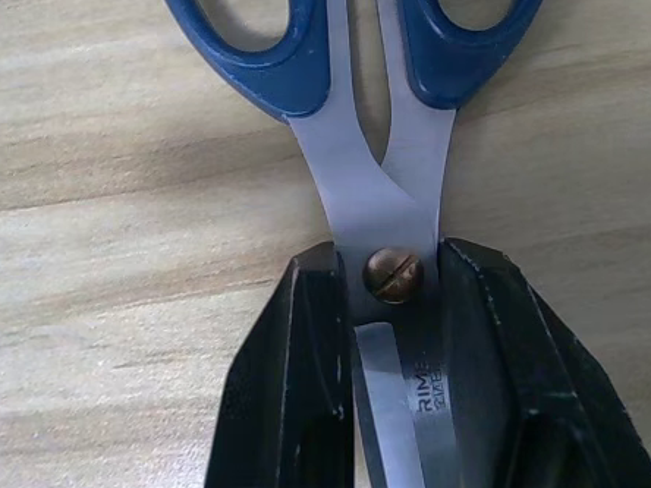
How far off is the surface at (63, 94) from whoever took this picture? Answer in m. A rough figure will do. roughly 0.11 meters
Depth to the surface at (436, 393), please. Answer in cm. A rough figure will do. roughly 10 centimeters
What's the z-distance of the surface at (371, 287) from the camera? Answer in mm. roughly 101 millimeters
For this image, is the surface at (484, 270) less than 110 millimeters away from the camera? yes
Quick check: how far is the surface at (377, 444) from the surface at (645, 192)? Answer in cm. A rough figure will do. roughly 7 centimeters
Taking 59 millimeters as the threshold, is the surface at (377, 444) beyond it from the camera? yes
